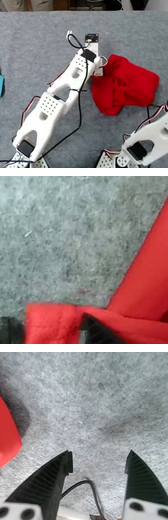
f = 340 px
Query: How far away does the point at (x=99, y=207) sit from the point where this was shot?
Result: 0.13 metres
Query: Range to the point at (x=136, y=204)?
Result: 0.13 metres
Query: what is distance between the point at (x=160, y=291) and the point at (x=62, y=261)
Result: 0.04 metres
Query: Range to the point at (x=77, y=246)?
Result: 0.12 metres
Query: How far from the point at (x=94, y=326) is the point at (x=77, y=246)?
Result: 0.03 metres
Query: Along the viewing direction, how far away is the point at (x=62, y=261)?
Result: 0.12 metres
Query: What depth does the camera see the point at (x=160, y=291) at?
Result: 0.12 metres
